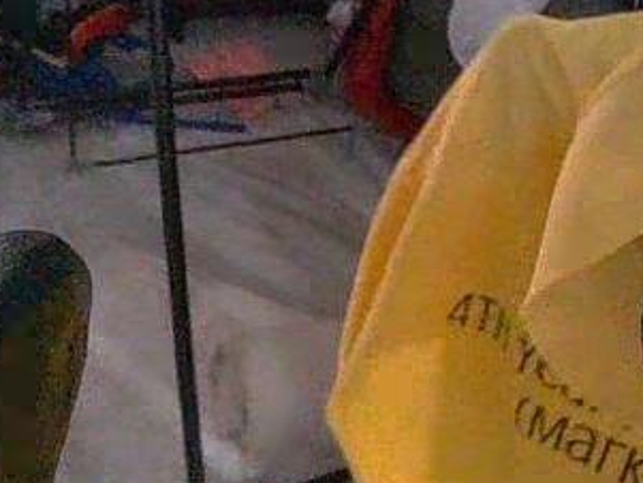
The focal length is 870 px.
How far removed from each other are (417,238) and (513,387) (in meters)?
0.07

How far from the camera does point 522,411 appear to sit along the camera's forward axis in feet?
1.14

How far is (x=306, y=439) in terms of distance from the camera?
97.1 centimetres

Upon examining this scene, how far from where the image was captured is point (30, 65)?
4.115 ft

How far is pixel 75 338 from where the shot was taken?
0.317 ft

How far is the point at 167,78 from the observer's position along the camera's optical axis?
68.7cm

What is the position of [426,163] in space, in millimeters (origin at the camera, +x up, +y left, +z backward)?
(30, -40, -337)

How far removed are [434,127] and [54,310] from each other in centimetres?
26.4

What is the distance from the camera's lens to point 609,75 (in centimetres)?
29.1

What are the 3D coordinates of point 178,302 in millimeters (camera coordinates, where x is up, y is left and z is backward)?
(-52, 123, -745)

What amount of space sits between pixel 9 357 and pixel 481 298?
287mm

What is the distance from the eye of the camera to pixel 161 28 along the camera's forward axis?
67.7 cm

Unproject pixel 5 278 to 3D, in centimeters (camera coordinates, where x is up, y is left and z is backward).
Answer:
(-0.4, 3.1, -8.4)

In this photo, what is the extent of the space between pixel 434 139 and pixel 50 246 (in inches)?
10.06

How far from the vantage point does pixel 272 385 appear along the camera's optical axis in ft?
3.35

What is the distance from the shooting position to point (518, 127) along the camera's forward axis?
31.7 cm
